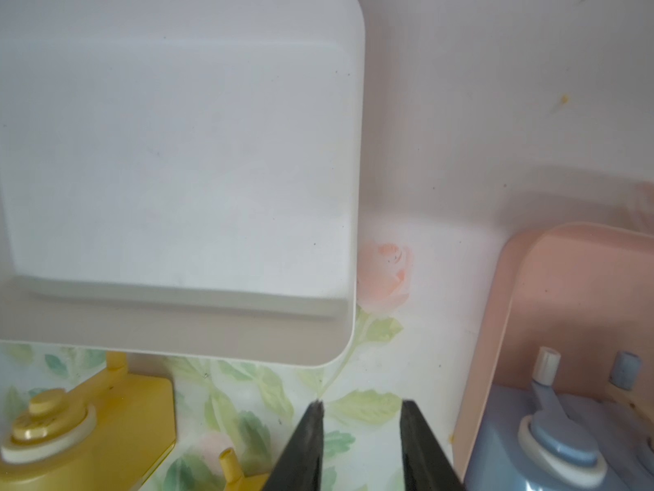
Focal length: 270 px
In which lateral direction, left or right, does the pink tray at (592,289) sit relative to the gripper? The answer is right.
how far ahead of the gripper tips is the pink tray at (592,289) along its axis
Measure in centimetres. I'd say 9 cm.
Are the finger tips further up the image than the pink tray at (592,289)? No.
